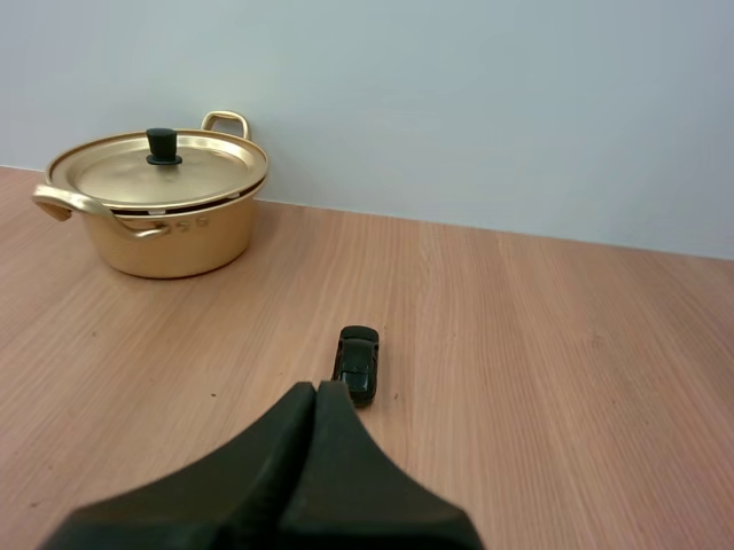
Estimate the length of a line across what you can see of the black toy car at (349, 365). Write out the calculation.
True span ~ 2.7 cm
Edge pixels: (333, 365), (376, 367)
Span in pixels = sqrt((376 - 333)**2 + (367 - 365)**2) = 43 px
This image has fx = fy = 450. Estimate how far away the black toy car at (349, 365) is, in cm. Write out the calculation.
Depth = focal length * true span / span in pixels = 450 * 2.7 / 43 = 28.3 cm
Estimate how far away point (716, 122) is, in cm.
40.0
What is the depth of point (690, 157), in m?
0.420
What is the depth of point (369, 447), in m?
0.081
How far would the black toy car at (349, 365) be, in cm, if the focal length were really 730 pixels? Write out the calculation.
Depth = focal length * true span / span in pixels = 730 * 2.7 / 43 = 45.8 cm
